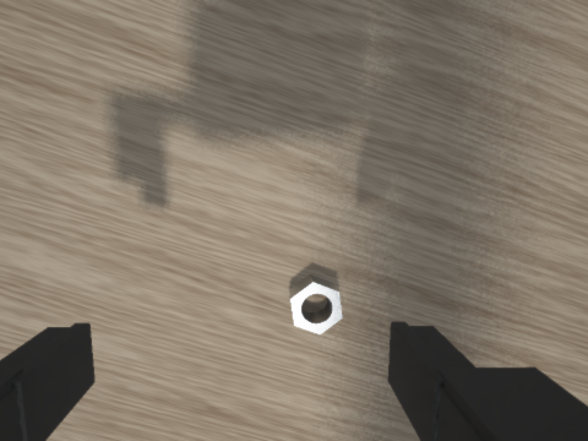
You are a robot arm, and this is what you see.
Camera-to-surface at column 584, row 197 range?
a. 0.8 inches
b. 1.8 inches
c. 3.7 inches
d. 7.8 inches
d.
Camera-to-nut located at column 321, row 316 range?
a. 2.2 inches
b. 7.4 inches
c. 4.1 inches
b.
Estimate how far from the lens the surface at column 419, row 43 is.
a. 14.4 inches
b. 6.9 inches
b.
